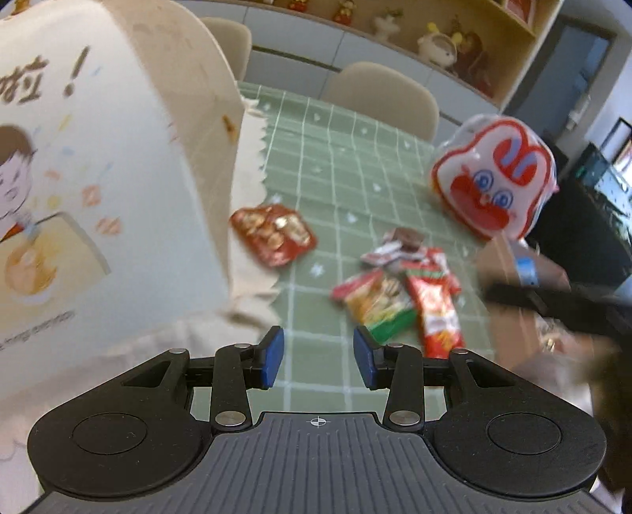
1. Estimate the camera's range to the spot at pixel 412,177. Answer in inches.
20.5 inches.
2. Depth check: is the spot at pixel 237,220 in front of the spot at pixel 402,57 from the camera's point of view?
Yes.
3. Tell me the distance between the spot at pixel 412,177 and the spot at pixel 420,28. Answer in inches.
46.5 inches.
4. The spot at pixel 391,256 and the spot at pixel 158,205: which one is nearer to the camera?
The spot at pixel 158,205.
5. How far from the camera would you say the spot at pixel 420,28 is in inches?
41.6 inches.
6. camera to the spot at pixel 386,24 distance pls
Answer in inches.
41.6 inches.
